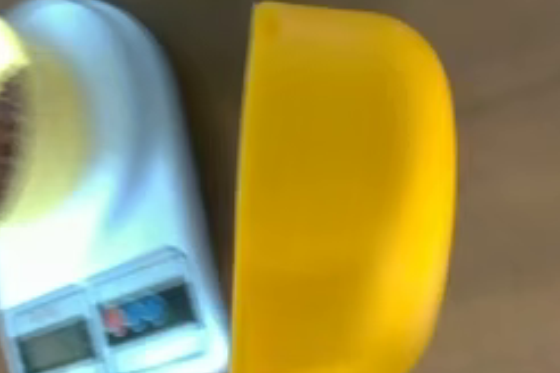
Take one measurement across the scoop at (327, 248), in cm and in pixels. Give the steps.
True span ≈ 3.0 cm
Edges: (234, 244), (446, 255)
Apparent span = √((446 − 234)² + (255 − 244)²) = 212 px
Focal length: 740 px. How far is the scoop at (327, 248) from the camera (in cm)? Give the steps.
Distance = focal length × true span / apparent span = 740 × 3.0 / 212 = 10.5 cm
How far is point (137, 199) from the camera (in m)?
0.377
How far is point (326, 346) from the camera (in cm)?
10.5
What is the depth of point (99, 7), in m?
0.393
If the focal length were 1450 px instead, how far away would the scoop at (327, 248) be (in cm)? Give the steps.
Distance = focal length × true span / apparent span = 1450 × 3.0 / 212 = 20.5 cm
